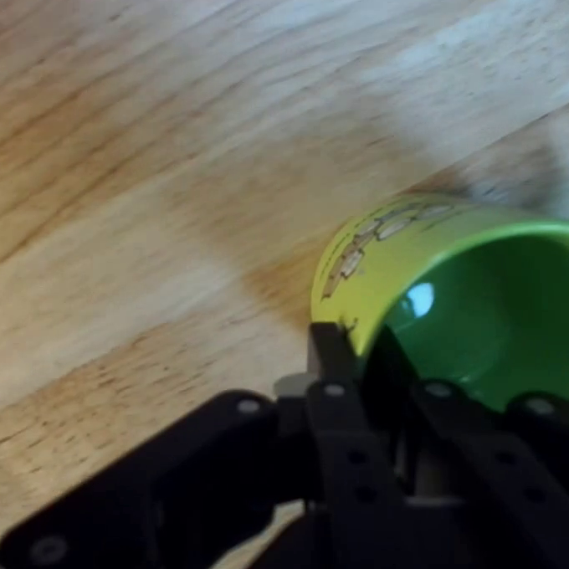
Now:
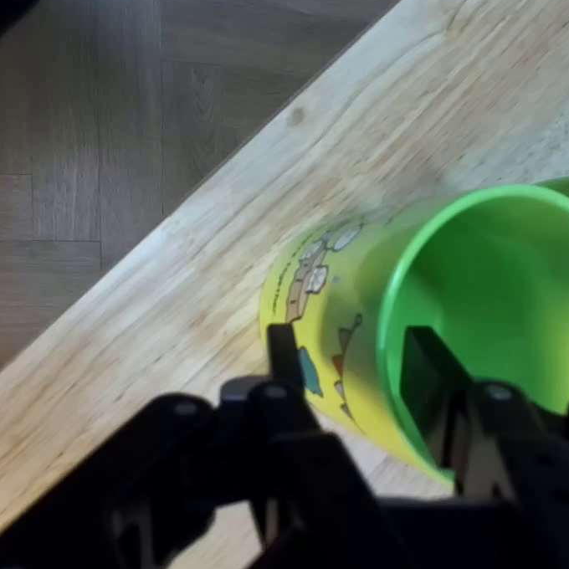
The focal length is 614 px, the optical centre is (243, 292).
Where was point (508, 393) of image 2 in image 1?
on the gripper
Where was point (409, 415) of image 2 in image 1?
on the gripper
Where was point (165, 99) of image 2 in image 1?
out of view
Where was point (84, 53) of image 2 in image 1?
out of view
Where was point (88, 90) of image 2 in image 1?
out of view
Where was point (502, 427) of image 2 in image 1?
on the gripper
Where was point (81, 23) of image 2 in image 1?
out of view
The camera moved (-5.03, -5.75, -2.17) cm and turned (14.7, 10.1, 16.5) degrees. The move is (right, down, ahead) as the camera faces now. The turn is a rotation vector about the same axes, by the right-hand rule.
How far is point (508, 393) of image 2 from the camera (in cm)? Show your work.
In image 1: it moves with the camera, so can't triangulate
Depth by eye ≈ 12.7 cm
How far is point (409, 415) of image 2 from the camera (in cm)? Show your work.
In image 1: it moves with the camera, so can't triangulate
Depth by eye ≈ 15.8 cm
